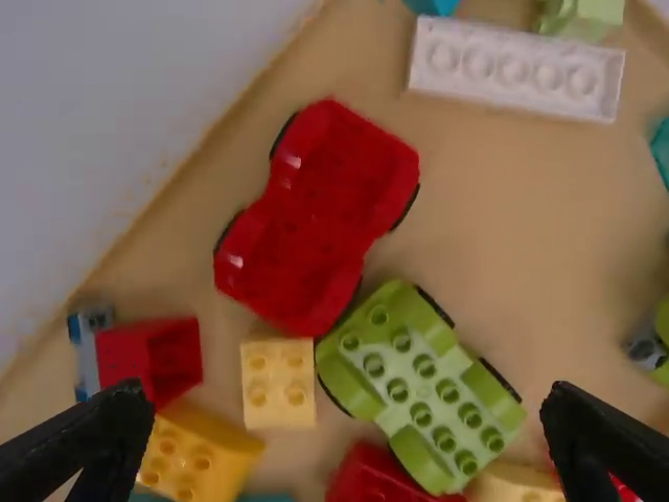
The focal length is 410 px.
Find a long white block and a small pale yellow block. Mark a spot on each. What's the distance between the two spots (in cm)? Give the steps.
Long white block: at (514, 68), depth ≈ 18.2 cm
Small pale yellow block: at (278, 382), depth ≈ 18.5 cm
Gap across the image ≈ 17.7 cm
Depth gap = 18.5 − 18.2 = 0.3 cm
Straight-line distance = √(gap across the image² + depth gap²) = √(17.7² + 0.3²) = 17.7 cm
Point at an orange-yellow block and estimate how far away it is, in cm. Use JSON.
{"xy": [198, 456], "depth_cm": 18.4}
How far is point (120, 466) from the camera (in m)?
0.084
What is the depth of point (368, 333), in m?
0.181
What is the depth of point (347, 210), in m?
0.174
